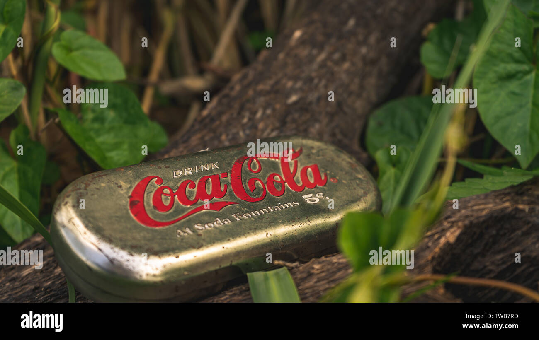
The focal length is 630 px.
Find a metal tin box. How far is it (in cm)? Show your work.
Position in the image: (204, 217)
Edges: (56, 252), (374, 182)
Apparent size = sqrt((374 - 56)^2 + (252 - 182)^2) = 326 px
Real size ≈ 14.9 cm
Distance = focal length * real size / apparent size = 630 * 14.9 / 326 = 28.8 cm
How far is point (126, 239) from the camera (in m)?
0.269
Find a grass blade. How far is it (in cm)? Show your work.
Position in the image: (273, 286)
Edges: (249, 282), (297, 290)
Apparent size = sqrt((297 - 249)^2 + (290 - 282)^2) = 49 px
Real size ≈ 2.2 cm
Distance = focal length * real size / apparent size = 630 * 2.2 / 49 = 28.3 cm
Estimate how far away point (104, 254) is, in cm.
26.2
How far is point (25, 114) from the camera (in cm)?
37.6
